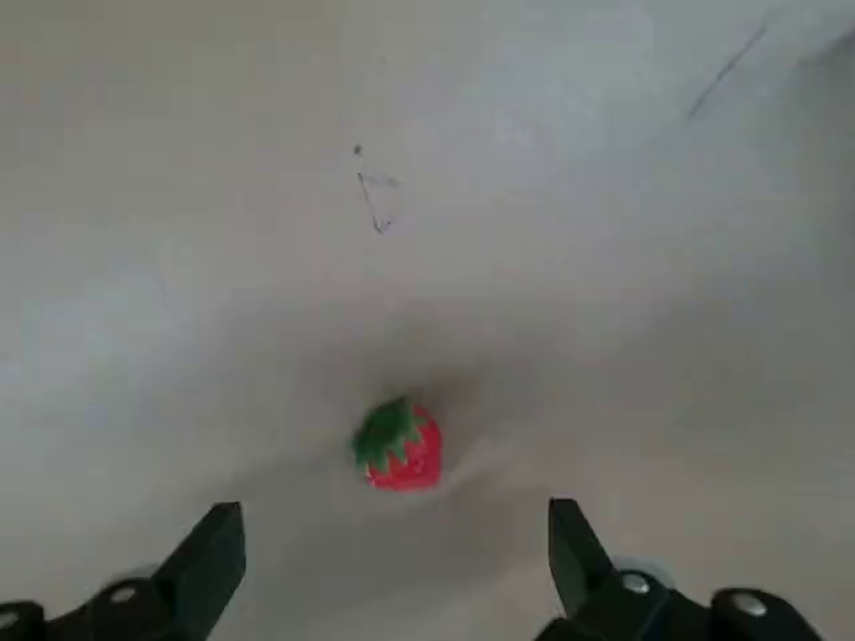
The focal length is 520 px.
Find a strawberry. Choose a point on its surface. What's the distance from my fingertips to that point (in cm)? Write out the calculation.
Where the fingertips would meet: pixel (400, 504), depth: about 15.6 cm
Strawberry: pixel (398, 440), depth: about 17.9 cm
Ahead = object depth - fingertip depth = 17.9 - 15.6 = 2.3 cm
Right of the fingertips: about -0.2 cm
Down from the fingertips: about -1.4 cm
Total distance = sqrt(ahead^2 + right^2 + down^2) = sqrt(2.3^2 + (-0.2)^2 + (-1.4)^2) = 2.7 cm
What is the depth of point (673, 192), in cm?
18.3
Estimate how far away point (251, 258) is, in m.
0.189
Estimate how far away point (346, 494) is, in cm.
20.2
